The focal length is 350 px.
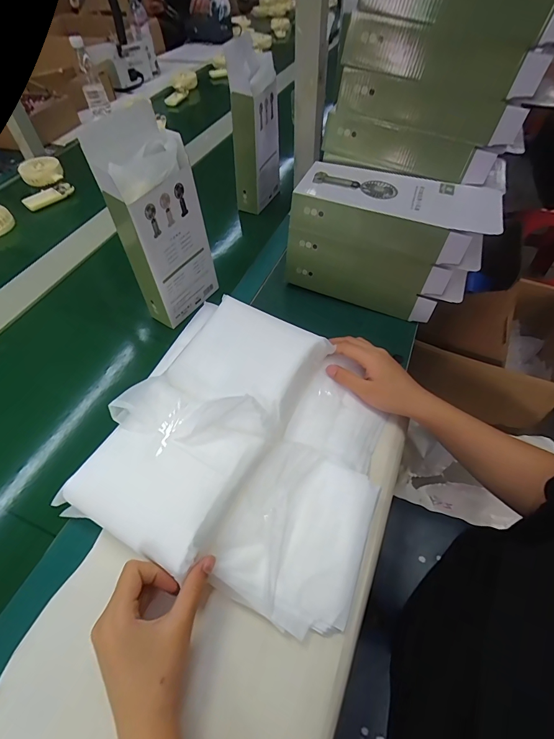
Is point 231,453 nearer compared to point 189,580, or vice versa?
point 189,580

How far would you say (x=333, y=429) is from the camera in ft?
1.324

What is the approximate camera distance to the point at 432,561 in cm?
47.5

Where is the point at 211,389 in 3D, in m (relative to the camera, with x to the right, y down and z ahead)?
(-0.072, 0.022, 0.389)

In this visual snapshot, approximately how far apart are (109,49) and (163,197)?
3.752ft

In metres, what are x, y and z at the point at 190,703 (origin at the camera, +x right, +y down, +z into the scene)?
(-0.067, 0.262, 0.278)

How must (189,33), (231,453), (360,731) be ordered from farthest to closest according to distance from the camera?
1. (189,33)
2. (360,731)
3. (231,453)

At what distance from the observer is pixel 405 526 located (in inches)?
20.30

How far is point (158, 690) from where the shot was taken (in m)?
0.249

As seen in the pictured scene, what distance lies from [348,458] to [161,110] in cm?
126.1

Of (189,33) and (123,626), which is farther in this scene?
(189,33)

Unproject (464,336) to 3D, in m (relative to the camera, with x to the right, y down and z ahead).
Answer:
(0.462, -0.082, 0.874)

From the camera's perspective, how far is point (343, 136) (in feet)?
1.630

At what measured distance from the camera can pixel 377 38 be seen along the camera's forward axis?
0.410 metres

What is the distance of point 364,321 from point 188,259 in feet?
0.908

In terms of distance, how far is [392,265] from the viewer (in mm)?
482

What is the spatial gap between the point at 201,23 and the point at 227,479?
2.077 m

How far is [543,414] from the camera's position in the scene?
0.884 m

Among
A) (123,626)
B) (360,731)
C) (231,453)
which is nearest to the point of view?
(123,626)

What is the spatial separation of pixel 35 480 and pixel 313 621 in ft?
1.113

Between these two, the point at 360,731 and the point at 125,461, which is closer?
the point at 125,461

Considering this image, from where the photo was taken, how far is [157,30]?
142.0 cm

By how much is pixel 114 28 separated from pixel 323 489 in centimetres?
154.9
